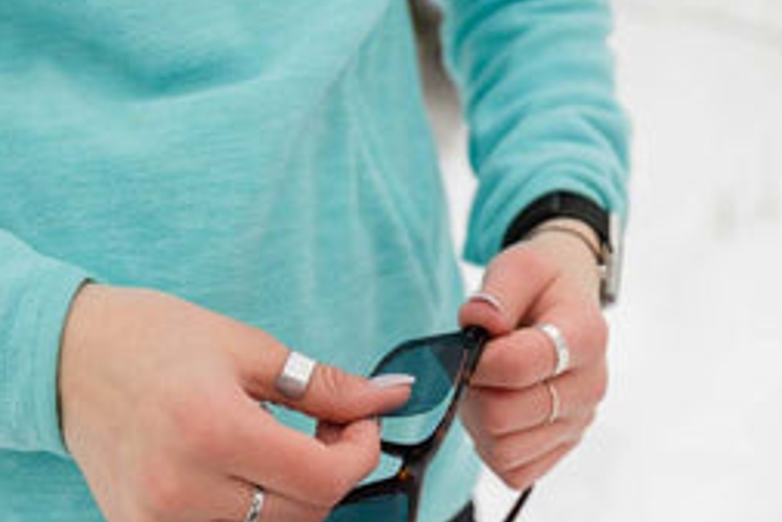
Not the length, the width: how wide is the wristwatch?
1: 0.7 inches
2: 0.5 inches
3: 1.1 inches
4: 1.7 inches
4: 1.7 inches
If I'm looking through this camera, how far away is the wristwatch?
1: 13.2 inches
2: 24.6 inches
2: 24.6 inches
